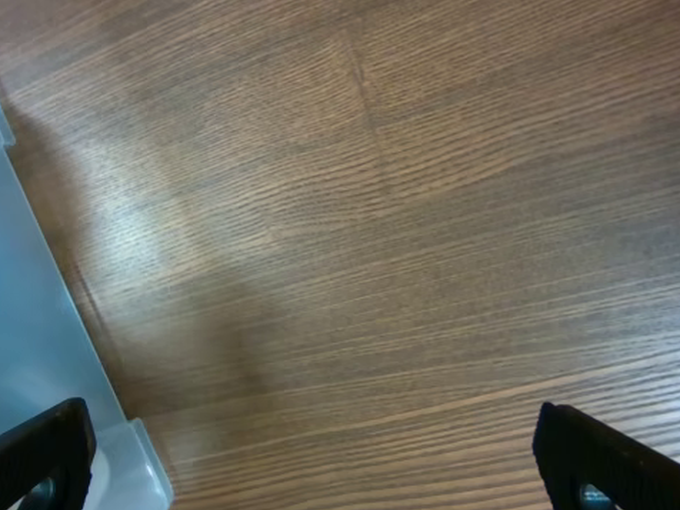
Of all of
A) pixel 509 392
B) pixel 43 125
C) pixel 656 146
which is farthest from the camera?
pixel 43 125

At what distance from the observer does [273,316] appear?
0.286 metres

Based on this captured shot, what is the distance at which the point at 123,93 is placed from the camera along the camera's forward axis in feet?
0.914

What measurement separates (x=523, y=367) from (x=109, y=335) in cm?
26.4

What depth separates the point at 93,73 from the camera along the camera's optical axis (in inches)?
11.01

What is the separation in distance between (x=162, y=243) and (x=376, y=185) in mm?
140

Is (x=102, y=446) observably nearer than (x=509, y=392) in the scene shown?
No

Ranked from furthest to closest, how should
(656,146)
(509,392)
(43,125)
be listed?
(43,125), (509,392), (656,146)

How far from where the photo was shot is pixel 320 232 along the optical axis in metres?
0.273

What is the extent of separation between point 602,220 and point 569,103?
63mm

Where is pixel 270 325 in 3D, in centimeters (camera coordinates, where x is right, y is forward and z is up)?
(-4.3, 28.8, -4.3)

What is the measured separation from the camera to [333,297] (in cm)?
27.8

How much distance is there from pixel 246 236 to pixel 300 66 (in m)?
0.103

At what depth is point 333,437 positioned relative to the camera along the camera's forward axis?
29.3 cm

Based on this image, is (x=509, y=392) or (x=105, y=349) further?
(x=105, y=349)

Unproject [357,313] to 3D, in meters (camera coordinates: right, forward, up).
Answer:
(0.010, 0.277, -0.035)

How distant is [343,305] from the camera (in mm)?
278

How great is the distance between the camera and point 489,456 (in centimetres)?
27.8

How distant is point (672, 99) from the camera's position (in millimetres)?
232

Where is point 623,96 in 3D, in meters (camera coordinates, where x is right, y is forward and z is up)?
(0.142, 0.235, 0.080)

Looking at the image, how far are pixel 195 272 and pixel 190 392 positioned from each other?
0.270 feet

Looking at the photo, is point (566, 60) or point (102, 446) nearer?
point (566, 60)

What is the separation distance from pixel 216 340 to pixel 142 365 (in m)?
0.059
